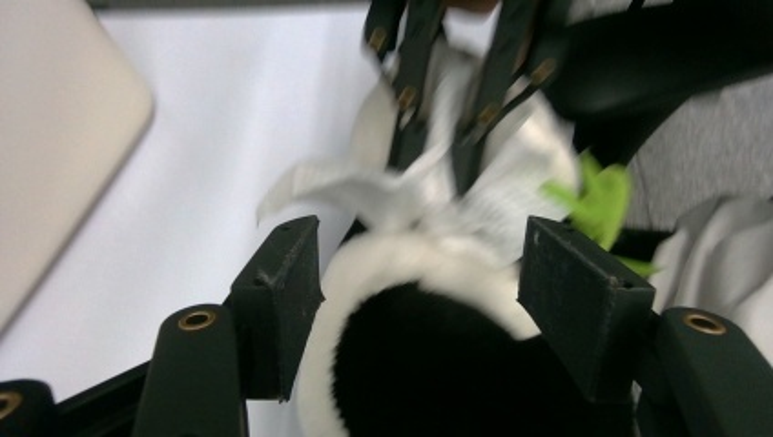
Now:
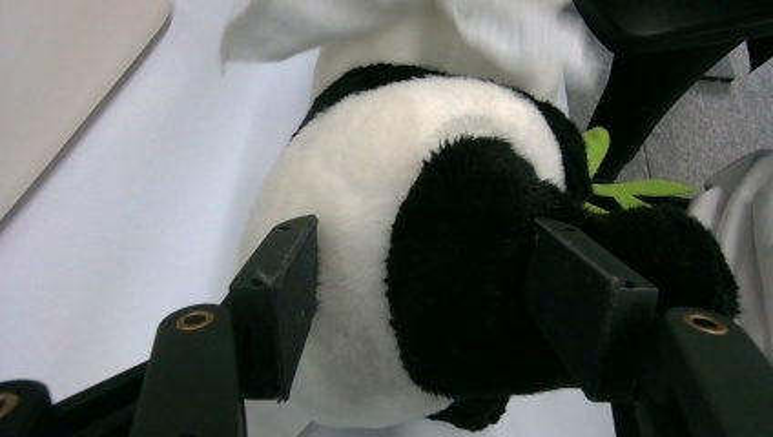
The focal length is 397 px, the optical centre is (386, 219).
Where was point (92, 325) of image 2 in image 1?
hidden
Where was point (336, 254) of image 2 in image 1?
hidden
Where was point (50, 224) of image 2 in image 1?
[50, 323]
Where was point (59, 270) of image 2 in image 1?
[59, 368]
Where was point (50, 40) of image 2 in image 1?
[44, 163]
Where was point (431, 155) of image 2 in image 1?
[356, 308]
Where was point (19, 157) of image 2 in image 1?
[20, 267]
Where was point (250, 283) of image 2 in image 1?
on the gripper
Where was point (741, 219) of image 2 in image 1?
[702, 271]
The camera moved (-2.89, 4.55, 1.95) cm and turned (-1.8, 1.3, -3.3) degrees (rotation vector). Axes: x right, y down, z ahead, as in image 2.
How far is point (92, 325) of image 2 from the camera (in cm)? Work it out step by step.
Same point in image 1: hidden, so can't triangulate
Depth ≈ 22.0 cm
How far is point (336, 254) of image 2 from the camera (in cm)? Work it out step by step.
Same point in image 1: hidden, so can't triangulate
Depth ≈ 10.8 cm
